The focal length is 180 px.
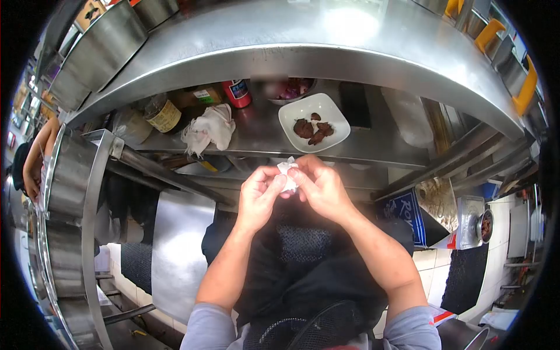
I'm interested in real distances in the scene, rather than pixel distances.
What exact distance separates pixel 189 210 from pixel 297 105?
0.737 meters

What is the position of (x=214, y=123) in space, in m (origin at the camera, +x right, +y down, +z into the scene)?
(-0.160, -0.123, 0.412)

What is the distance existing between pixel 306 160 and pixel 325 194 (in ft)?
0.221

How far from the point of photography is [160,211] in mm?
766

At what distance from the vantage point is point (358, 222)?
28.0 cm

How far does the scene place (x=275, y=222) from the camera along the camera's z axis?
0.869 m

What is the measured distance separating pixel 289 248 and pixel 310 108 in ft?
2.195

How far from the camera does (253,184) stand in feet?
1.024

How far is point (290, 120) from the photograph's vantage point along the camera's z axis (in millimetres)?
447

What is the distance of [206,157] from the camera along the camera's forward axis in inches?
27.31

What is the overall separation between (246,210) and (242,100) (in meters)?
0.325

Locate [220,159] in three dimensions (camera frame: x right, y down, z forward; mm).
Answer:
(-247, -57, 718)

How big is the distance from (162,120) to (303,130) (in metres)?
0.403

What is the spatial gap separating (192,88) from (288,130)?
0.326 m

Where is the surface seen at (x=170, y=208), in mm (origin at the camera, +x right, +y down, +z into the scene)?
(-560, 177, 790)

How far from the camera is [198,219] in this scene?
80.6 centimetres

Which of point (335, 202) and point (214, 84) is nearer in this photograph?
point (335, 202)

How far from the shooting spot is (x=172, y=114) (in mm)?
445

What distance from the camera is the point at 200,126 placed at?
0.457 m
